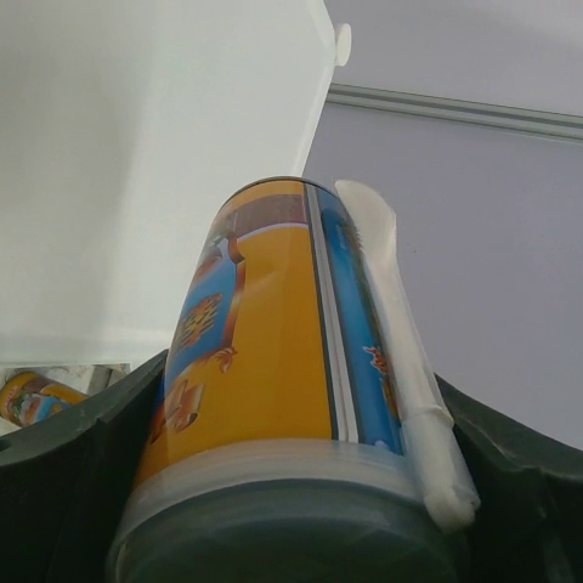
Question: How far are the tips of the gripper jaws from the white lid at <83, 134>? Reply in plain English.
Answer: Straight-line range from the fingertips to the white lid at <83, 134>: 13.5 cm.

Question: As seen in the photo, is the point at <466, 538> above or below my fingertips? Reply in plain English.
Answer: In the photo, the point at <466, 538> is below the fingertips.

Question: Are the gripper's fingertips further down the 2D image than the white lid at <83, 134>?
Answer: Yes.

